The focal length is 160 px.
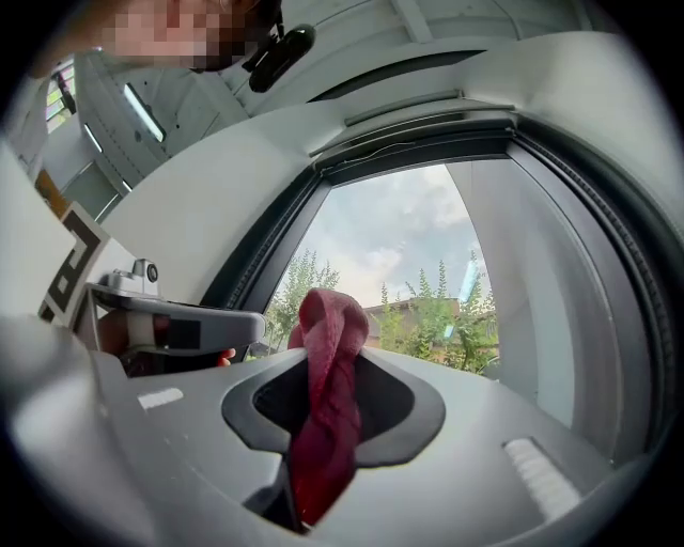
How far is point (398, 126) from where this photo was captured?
1.286 ft

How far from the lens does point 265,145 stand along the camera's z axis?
1.254ft

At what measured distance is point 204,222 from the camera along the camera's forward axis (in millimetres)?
269

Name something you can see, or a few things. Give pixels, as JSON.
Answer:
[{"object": "cloth", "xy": [324, 384]}, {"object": "glass", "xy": [406, 267]}]

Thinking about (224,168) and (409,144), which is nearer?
(224,168)

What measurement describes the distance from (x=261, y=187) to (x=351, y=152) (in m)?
0.321

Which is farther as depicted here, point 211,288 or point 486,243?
point 486,243

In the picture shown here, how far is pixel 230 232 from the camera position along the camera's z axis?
32.0 centimetres

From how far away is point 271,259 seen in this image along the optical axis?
1.220 feet

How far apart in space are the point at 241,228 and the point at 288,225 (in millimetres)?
123

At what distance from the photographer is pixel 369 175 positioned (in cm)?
54.6

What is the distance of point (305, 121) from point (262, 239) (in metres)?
0.573

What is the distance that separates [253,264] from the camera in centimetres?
33.3

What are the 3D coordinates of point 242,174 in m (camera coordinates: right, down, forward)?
(-0.250, -0.241, 0.334)

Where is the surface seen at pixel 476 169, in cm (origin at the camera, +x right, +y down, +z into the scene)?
(92.0, -69.3, 80.7)

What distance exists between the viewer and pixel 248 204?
1.173 feet

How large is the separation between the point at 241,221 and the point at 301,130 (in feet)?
1.566

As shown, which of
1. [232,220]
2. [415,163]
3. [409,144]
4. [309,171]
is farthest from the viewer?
[309,171]
